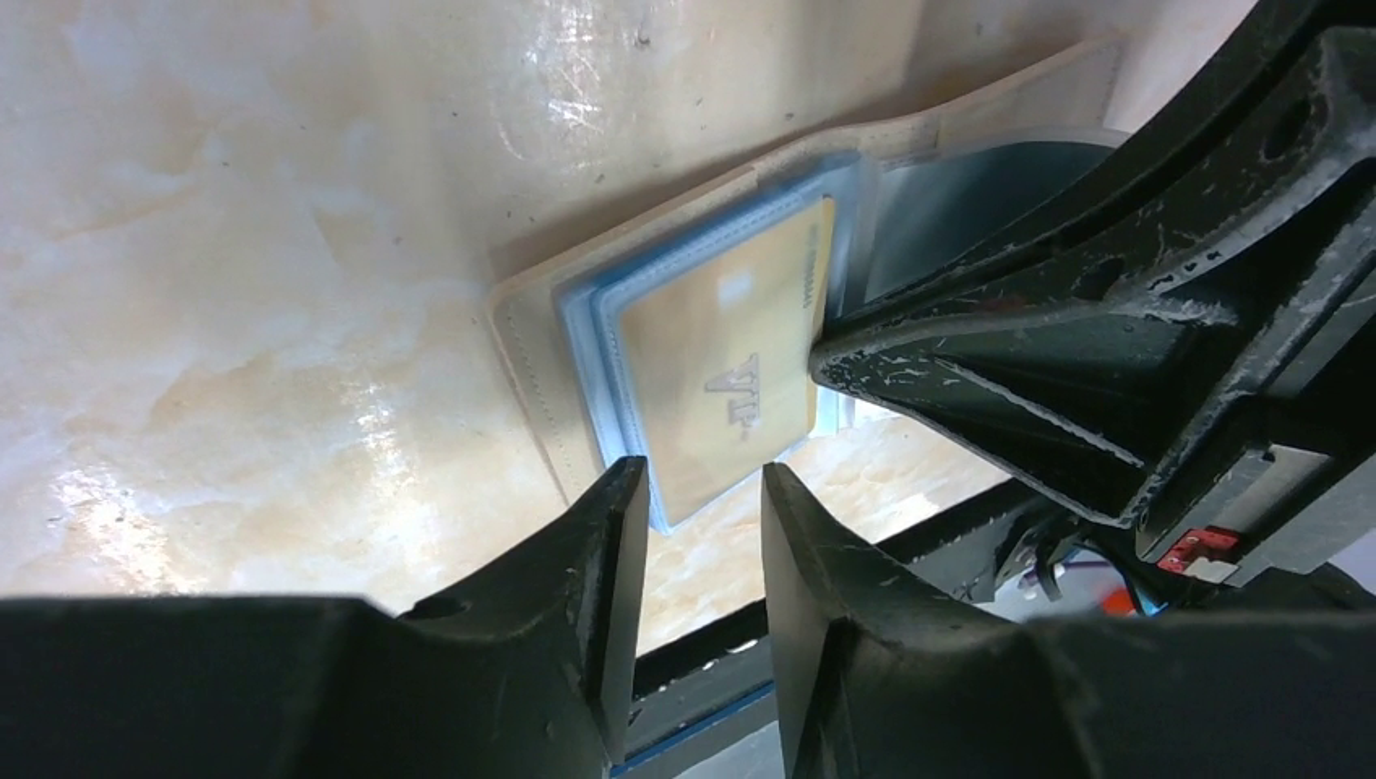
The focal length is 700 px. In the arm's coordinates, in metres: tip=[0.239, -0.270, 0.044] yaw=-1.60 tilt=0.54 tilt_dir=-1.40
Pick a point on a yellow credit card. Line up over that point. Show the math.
Yellow credit card: pixel (719, 331)
Where the gripper would land: (652, 416)
Offset right in the image: about 0.017 m
Offset up in the image: about 0.018 m
Image right, in the arm's axes = (cos(yaw), sin(yaw)) = (cos(-1.60), sin(-1.60)) = (-0.029, -1.000)
Image up, in the arm's axes = (-sin(yaw), cos(yaw)) = (1.000, -0.029)
Move = offset right * image right + offset up * image up = 0.017 * (-0.029, -1.000) + 0.018 * (1.000, -0.029) = (0.018, -0.018) m
Target = tip + move = (0.239, -0.270) + (0.018, -0.018) = (0.257, -0.288) m
Distance to move = sqrt(0.018^2 + (-0.018)^2) = 0.025 m
Lined up before moving (within 0.02 m)? 0.025 >= 0.02, so no
